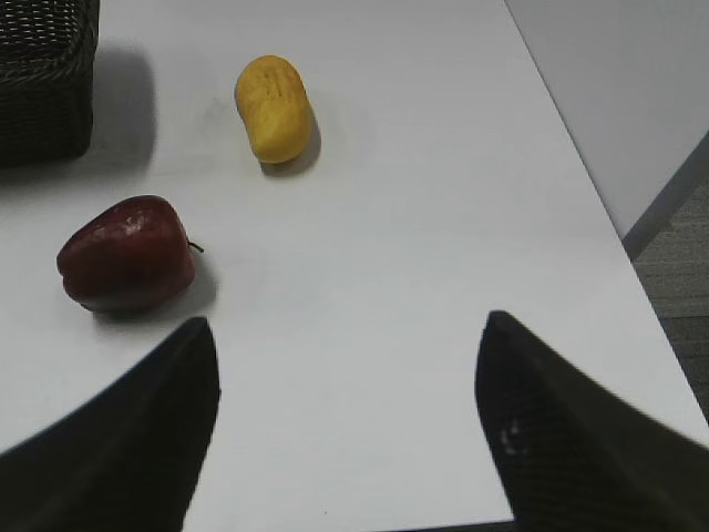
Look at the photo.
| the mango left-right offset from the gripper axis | Left: 58 mm. |
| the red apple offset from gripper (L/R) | Left: 142 mm. |
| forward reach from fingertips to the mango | 373 mm. |
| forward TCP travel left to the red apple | 221 mm. |
